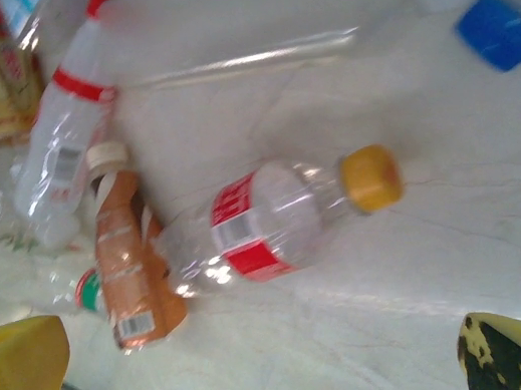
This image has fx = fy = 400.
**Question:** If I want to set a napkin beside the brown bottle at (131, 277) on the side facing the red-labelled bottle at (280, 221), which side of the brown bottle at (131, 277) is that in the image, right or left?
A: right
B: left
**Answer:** A: right

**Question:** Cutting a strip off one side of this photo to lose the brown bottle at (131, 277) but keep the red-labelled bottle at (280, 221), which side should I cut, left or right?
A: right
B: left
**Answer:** B: left

